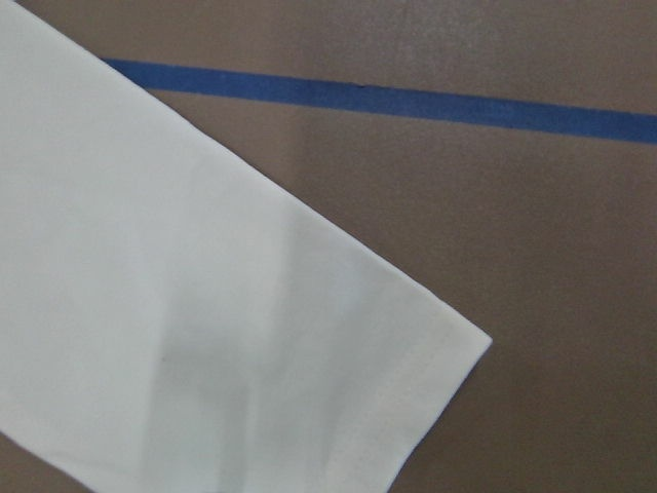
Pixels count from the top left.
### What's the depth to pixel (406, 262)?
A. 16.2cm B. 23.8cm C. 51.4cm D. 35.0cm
A. 16.2cm

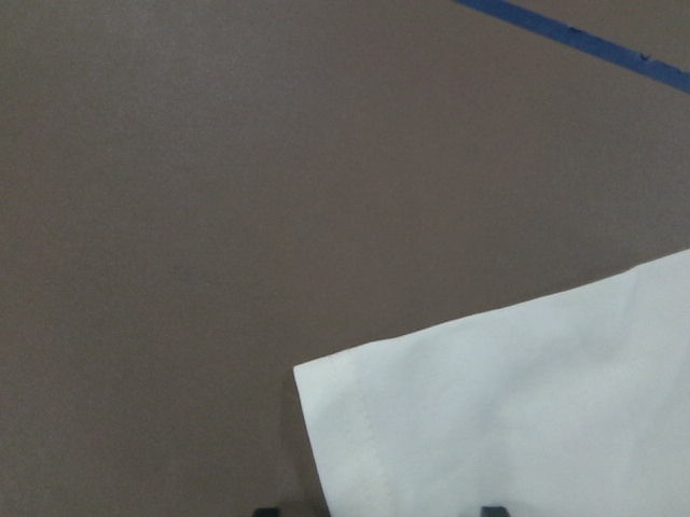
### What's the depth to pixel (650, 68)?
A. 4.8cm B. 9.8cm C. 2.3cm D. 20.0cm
D. 20.0cm

